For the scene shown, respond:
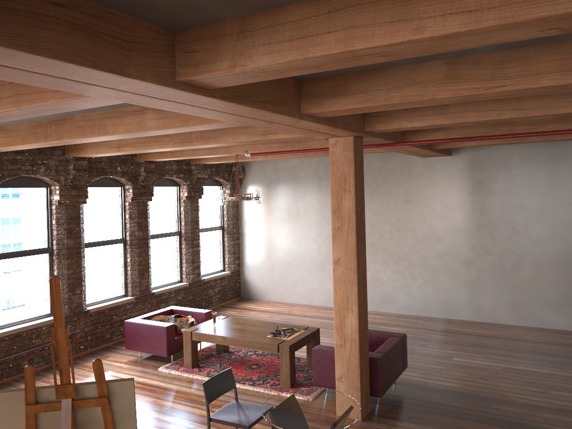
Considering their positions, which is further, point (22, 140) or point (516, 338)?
point (516, 338)

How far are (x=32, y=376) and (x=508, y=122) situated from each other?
5509mm

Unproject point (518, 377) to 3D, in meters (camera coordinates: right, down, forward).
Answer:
(3.02, 2.42, 6.42)

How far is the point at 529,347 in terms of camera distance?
24.9 ft

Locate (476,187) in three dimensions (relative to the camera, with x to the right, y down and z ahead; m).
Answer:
(3.52, -0.07, 9.13)

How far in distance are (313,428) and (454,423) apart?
8.74 feet

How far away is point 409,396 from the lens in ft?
19.5

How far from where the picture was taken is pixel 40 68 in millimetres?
2198

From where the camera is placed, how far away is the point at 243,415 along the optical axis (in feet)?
13.1

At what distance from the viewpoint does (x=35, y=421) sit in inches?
97.7

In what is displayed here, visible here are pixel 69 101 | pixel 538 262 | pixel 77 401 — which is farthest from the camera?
pixel 538 262

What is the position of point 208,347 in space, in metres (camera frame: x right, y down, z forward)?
(-1.25, 2.52, 7.98)

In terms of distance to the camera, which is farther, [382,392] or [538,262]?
[538,262]

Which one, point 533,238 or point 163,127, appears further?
point 533,238

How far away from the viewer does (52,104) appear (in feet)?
10.8

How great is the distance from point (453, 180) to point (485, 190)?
61 centimetres

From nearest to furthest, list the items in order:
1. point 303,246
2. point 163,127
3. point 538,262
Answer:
point 163,127 → point 538,262 → point 303,246

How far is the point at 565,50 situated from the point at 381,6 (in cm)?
162

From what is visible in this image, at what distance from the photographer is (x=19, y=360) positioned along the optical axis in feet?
22.9

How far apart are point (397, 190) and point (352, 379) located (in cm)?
516

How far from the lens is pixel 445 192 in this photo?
30.8 feet

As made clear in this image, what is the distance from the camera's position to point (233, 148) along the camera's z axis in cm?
788

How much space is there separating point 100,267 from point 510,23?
26.0ft
